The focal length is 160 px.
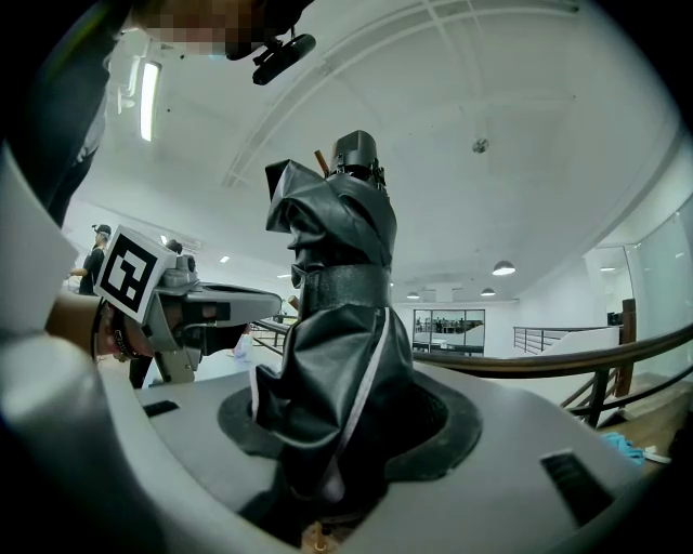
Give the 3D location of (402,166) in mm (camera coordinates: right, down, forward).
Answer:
(908, -1830, 2329)

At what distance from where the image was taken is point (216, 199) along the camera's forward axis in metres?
2.97

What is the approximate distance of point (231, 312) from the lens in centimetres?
14.6

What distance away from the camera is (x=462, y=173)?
84.37 inches

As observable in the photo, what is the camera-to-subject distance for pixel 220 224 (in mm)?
3908

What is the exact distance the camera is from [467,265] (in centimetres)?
494.0

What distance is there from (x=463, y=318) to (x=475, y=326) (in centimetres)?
57.7

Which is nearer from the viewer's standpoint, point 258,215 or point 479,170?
point 479,170

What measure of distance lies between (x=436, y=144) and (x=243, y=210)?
415.8 centimetres

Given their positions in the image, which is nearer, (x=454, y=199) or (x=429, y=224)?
(x=454, y=199)

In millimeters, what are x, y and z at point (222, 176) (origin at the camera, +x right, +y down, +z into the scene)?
(-2404, -1928, 2411)

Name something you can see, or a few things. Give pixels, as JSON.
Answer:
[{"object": "umbrella", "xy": [336, 324]}]

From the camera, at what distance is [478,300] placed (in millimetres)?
5266

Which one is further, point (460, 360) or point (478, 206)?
point (478, 206)

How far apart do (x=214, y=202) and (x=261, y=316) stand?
457.2 centimetres

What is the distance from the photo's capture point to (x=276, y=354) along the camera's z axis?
117.3cm

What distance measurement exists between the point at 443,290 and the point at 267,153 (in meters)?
6.90

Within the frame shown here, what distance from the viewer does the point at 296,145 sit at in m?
2.06
